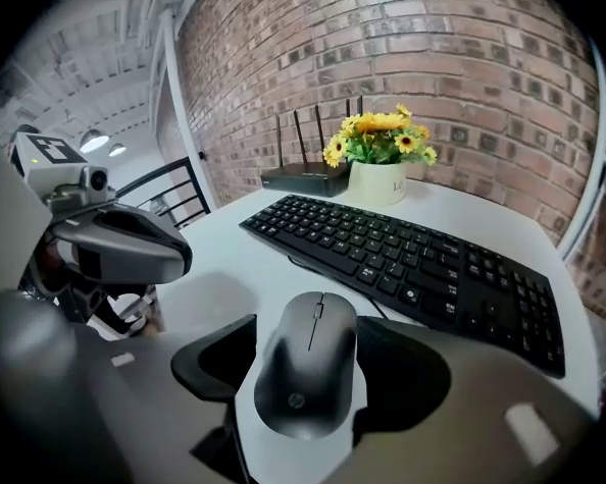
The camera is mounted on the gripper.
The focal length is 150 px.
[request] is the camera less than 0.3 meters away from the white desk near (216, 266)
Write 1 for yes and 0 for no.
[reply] 1
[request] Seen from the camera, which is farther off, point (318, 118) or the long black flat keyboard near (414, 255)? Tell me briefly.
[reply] Point (318, 118) is further away.
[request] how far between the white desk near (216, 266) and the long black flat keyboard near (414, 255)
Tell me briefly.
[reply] My estimate is 0.249 meters.
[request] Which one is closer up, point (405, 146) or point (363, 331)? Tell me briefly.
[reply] Point (363, 331) is nearer the lens.
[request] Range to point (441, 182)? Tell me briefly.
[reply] 0.329 meters.
